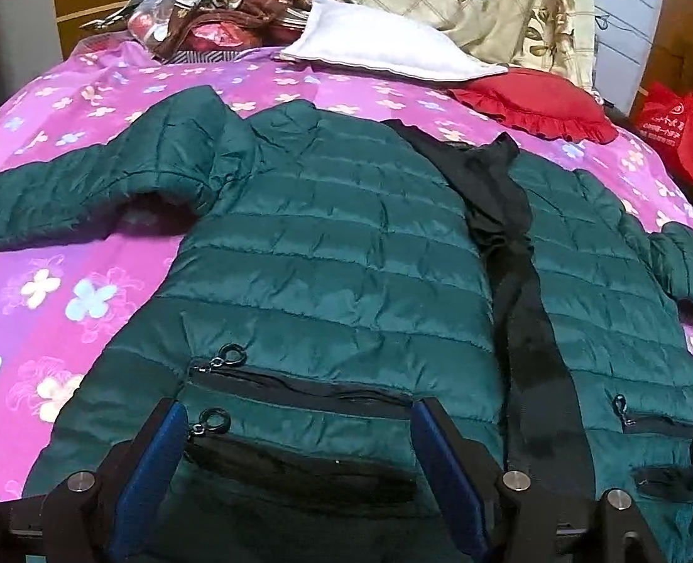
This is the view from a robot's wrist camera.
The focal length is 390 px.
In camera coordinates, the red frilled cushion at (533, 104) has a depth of 594mm.
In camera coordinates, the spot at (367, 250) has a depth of 260mm.
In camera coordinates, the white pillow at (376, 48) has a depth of 649mm.
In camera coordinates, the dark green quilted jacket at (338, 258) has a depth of 249mm.
